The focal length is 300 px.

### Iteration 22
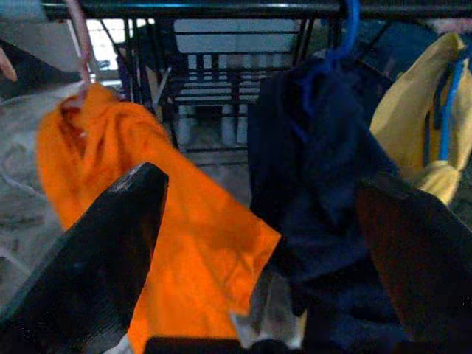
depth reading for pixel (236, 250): 29.4 centimeters.
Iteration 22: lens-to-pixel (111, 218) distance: 6.8 centimeters.

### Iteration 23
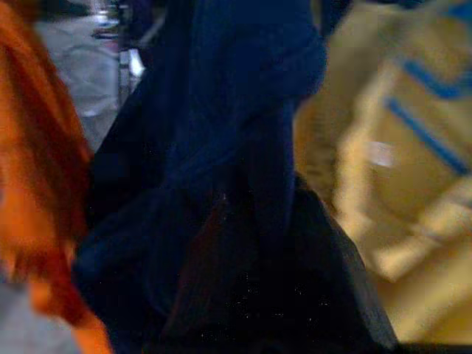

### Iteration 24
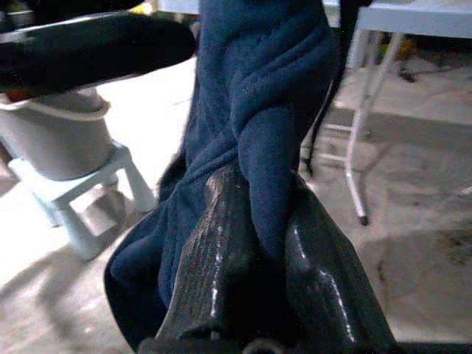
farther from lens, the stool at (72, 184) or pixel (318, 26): The stool at (72, 184).
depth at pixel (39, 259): 99.6 centimeters.

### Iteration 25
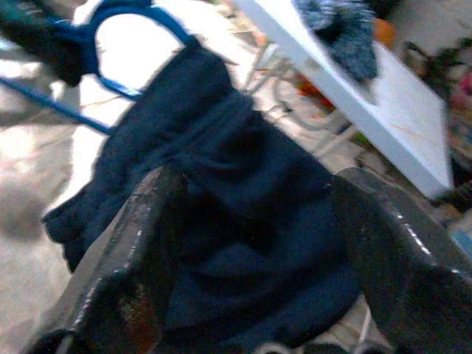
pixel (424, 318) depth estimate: 6.1 centimeters.
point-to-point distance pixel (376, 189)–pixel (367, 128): 60.6 centimeters.
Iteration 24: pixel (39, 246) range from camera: 103.2 centimeters.
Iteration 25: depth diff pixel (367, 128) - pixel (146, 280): 56.3 centimeters.

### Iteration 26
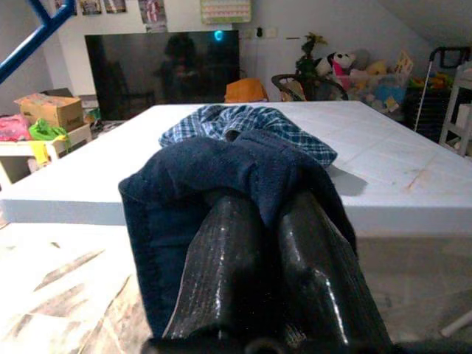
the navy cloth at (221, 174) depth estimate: 8.5 centimeters.
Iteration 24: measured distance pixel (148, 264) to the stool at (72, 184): 87.5 centimeters.
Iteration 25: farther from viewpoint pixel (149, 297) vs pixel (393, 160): Pixel (393, 160).
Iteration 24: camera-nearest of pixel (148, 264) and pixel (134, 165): Pixel (148, 264).
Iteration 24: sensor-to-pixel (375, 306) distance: 5.7 centimeters.
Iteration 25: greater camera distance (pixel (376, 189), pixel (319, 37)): Pixel (319, 37).
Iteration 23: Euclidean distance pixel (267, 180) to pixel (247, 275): 2.1 centimeters.
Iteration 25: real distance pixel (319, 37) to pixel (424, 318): 74.2 centimeters.
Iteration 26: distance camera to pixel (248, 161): 8.1 centimeters.
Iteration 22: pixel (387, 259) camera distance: 8.6 centimeters.
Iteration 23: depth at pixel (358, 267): 6.4 centimeters.
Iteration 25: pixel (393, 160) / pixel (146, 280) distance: 66.7 centimeters.
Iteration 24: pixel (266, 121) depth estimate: 6.8 centimeters.
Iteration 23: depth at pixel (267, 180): 6.8 centimeters.
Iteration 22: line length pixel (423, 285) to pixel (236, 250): 23.2 centimeters.
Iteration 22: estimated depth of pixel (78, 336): 6.1 centimeters.
